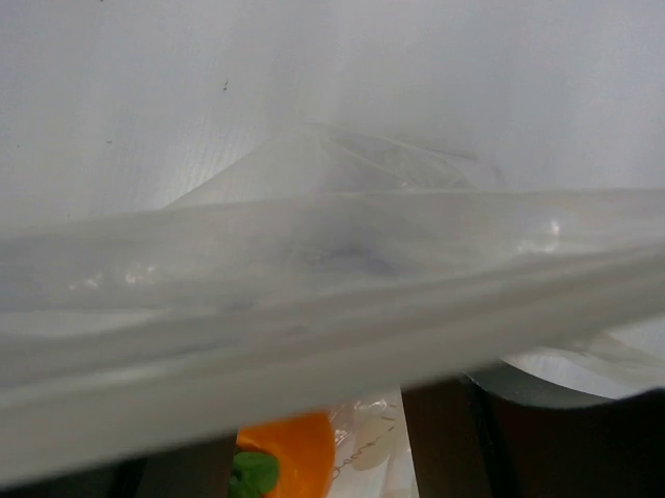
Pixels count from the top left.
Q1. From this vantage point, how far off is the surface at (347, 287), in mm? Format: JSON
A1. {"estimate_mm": 218}

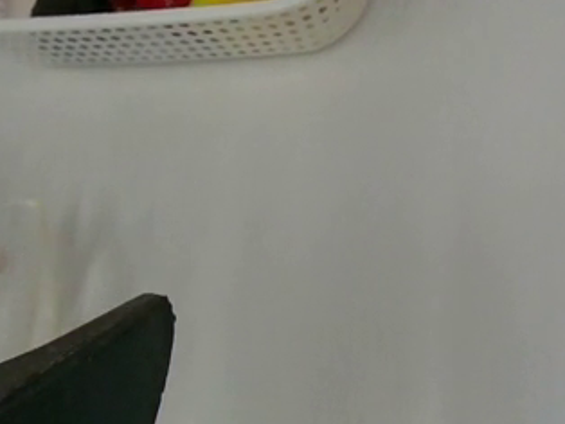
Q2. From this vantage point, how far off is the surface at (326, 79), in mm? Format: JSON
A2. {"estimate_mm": 500}

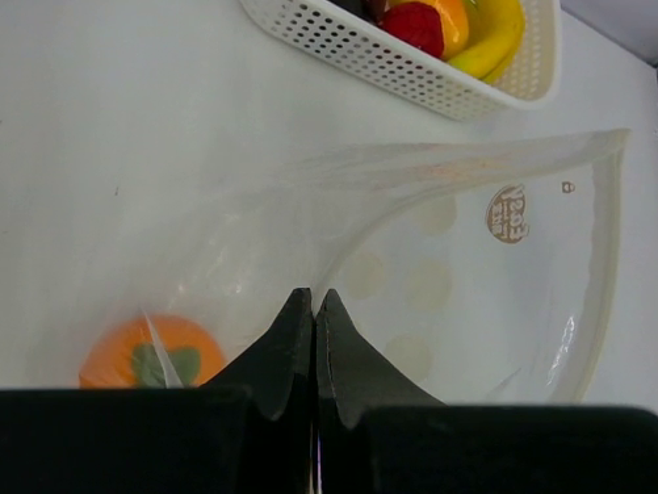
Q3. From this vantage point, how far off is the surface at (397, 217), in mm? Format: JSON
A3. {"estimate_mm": 459}

